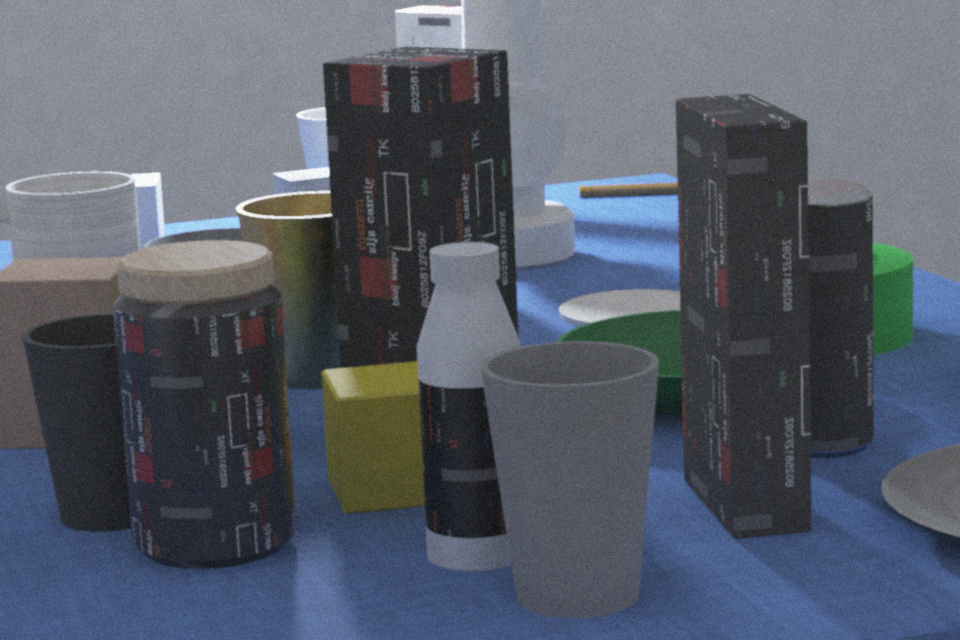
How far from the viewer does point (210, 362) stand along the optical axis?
1.025 meters

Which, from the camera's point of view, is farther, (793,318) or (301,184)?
(301,184)

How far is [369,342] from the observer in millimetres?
1239

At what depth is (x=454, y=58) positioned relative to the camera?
121.0 cm

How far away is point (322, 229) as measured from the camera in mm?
1318

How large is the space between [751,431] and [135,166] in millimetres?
3456

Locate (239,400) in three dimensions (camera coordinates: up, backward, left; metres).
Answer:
(-0.035, -1.033, 0.106)

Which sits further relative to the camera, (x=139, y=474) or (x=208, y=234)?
(x=208, y=234)

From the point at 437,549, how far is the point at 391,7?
343.5 cm

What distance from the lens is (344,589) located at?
1.018 metres

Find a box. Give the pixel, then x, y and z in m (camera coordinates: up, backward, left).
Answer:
(413, 186), at (0.068, -1.200, 0.034)

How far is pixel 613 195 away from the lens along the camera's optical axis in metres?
1.895

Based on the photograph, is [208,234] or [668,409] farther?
[208,234]

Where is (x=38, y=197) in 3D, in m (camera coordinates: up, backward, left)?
(0.077, -1.482, 0.279)

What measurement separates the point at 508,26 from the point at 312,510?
0.577m

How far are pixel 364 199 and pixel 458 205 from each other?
4.9 centimetres

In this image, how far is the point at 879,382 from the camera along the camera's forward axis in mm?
1312

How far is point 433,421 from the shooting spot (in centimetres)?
102.6
